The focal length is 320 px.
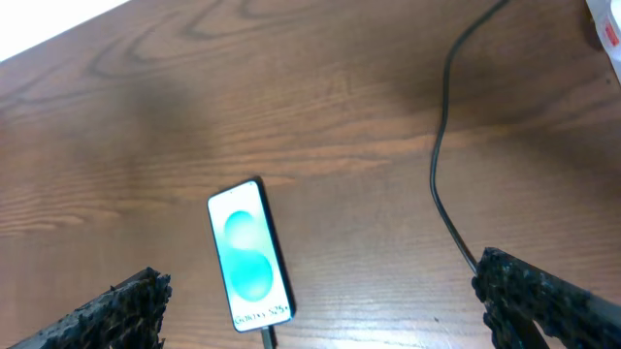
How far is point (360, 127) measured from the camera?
34.0 centimetres

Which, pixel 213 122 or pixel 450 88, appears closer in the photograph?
pixel 450 88

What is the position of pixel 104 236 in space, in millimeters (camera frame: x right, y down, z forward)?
(-289, 90, 444)

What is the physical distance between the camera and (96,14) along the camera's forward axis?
530 millimetres

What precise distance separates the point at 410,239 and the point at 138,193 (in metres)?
0.362

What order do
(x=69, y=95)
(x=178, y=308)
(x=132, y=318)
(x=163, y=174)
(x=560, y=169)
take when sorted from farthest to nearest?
(x=69, y=95), (x=163, y=174), (x=178, y=308), (x=560, y=169), (x=132, y=318)

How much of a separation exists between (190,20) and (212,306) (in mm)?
392

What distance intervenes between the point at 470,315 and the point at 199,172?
13.23 inches

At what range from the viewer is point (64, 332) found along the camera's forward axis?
0.200ft

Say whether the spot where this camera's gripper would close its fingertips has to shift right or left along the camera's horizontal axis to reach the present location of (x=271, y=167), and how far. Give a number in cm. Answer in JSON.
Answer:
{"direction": "left", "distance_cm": 4.2}

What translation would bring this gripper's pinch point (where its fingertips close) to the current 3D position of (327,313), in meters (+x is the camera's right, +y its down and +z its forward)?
(0.020, 0.109, 0.226)

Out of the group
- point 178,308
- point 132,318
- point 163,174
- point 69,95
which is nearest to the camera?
point 132,318

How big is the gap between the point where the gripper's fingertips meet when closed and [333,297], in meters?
0.246

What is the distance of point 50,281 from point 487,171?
0.602 meters

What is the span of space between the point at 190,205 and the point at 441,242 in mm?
295

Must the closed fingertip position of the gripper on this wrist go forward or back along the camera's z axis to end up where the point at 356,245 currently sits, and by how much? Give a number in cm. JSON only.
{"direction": "forward", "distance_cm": 22.7}

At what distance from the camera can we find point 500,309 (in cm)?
8.2

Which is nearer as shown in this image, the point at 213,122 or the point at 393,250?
the point at 393,250

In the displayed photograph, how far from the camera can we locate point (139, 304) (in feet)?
0.264

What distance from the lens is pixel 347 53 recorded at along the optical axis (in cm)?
36.0

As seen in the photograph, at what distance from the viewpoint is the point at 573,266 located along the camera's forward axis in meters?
0.258

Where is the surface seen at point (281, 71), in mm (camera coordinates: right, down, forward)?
(-32, -125, 386)

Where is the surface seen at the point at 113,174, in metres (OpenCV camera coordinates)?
(-0.285, 0.003, 0.458)

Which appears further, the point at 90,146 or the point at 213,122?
the point at 90,146

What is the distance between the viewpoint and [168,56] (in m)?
0.457

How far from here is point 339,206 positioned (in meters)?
0.335

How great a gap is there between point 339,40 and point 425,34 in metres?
0.095
